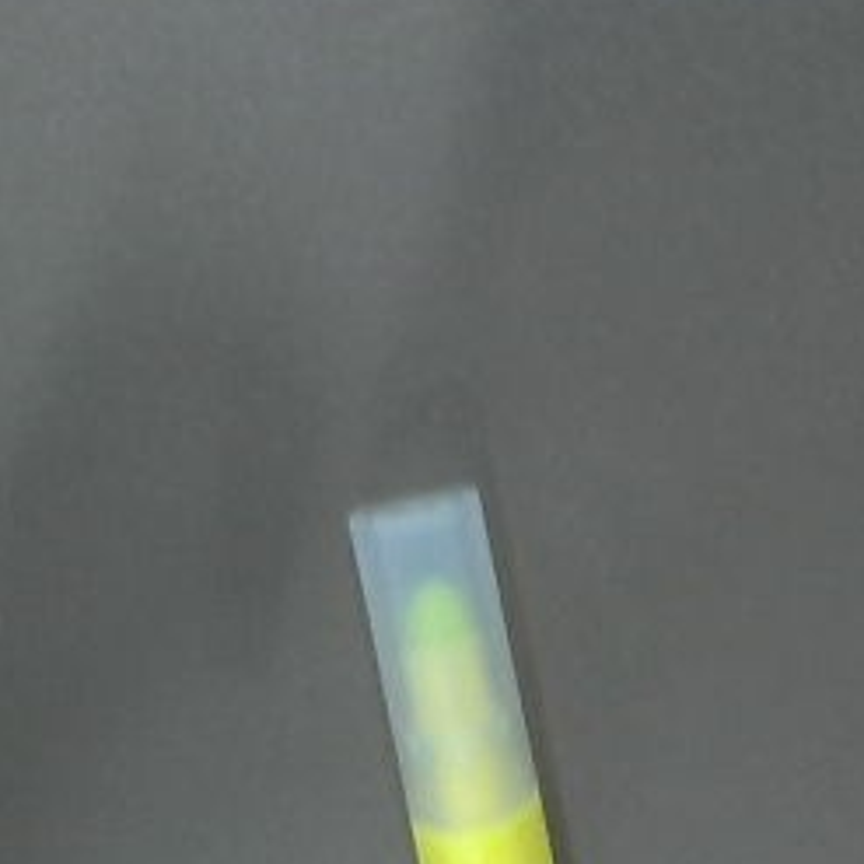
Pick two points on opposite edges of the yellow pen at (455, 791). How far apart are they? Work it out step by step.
True size ≈ 1.5 cm
Opposite edges: (409, 801), (532, 776)
Apparent size = sqrt((532 - 409)^2 + (801 - 776)^2) = 126 px
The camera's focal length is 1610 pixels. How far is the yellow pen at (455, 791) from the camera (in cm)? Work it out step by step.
Distance from the camera = focal length * true size / apparent size = 1610 * 1.5 / 126 = 19.2 cm
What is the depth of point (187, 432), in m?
0.198
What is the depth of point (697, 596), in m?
0.198
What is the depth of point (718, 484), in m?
0.198
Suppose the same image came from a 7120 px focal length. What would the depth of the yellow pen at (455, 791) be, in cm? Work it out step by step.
Distance from the camera = focal length * true size / apparent size = 7120 * 1.5 / 126 = 84.8 cm
